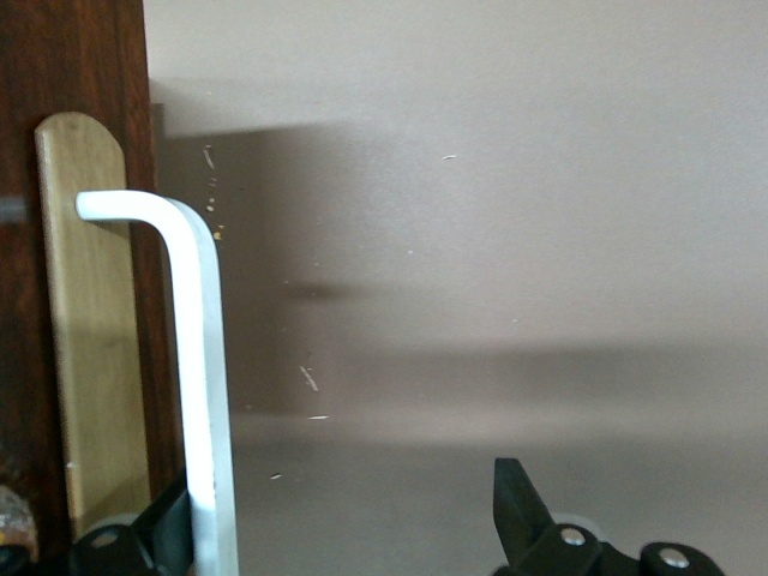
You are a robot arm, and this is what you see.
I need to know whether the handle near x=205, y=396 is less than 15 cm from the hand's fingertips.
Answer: Yes.
